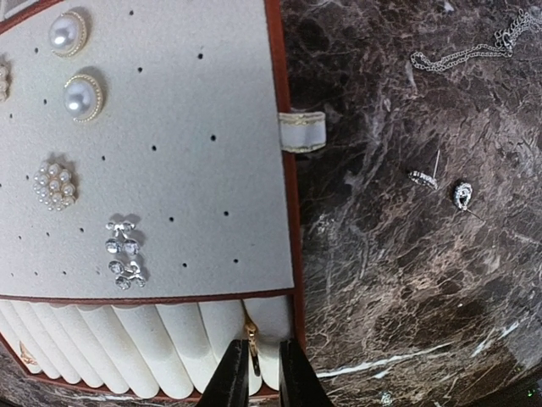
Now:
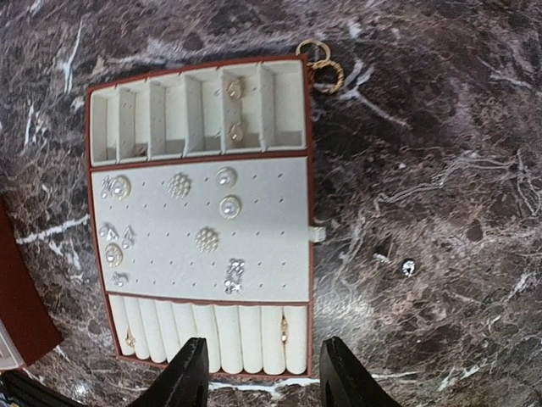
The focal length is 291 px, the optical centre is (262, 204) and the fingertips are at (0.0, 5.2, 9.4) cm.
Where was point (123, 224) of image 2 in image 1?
out of view
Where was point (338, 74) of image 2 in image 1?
out of view
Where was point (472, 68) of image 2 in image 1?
out of view
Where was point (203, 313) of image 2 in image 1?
[98, 320]
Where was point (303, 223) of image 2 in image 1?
[264, 106]
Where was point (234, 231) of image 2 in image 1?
[103, 153]
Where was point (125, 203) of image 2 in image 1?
out of view
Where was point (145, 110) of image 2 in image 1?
out of view
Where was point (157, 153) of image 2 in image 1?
out of view
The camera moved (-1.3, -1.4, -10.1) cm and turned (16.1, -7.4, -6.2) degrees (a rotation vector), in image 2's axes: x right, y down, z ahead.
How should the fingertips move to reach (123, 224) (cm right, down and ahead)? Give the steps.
In image 1: out of view, so can't triangulate
Depth by eye ≈ 18.1 cm
Right of the camera ≈ -9.4 cm
Down from the camera ≈ 1.4 cm
From the fingertips = (right, down, depth) − fingertips = (-9.4, 1.4, 18.1) − (0.0, 5.2, 9.4) = (-9.4, -3.8, 8.7) cm
Would the fingertips close on that exact spot? no
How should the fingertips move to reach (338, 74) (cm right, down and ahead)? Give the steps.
In image 1: out of view, so can't triangulate
Depth by eye ≈ 17.2 cm
Right of the camera ≈ 4.9 cm
Down from the camera ≈ -8.4 cm
From the fingertips = (right, down, depth) − fingertips = (4.9, -8.4, 17.2) − (0.0, 5.2, 9.4) = (4.9, -13.6, 7.8) cm
Would the fingertips close on that exact spot? no
